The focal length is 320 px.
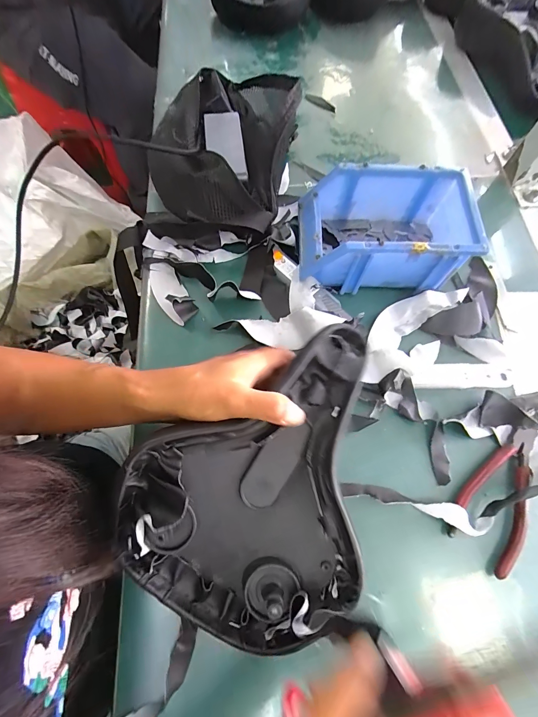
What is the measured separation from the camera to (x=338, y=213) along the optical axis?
1.410 feet

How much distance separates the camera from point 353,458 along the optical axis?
0.319m

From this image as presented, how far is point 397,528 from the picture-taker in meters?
0.301

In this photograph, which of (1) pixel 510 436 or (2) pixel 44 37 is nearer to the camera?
(1) pixel 510 436

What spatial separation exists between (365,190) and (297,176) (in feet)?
0.409

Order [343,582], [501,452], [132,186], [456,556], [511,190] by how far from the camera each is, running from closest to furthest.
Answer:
[343,582], [456,556], [501,452], [511,190], [132,186]

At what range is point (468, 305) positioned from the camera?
0.372 meters

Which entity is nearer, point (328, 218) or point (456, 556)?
point (456, 556)

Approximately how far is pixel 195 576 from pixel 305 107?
664 mm

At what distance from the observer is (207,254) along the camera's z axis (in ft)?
1.317

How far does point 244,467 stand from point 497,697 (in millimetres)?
167

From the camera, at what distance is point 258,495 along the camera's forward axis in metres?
0.237

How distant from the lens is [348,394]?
9.91 inches

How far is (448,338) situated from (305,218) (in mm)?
215

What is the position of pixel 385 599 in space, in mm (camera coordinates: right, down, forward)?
(99, 208, 272)

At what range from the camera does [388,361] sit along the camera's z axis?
0.346 m

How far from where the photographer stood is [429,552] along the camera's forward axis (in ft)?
0.961

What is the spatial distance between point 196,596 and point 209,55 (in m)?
0.883

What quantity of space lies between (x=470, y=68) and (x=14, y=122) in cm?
121.4

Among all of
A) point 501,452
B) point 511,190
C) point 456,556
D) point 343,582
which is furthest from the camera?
point 511,190

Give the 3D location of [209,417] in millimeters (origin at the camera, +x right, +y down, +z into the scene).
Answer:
(-44, 44, 227)

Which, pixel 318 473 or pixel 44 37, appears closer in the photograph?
pixel 318 473

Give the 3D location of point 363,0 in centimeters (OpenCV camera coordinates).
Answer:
(17.7, -68.4, 66.2)
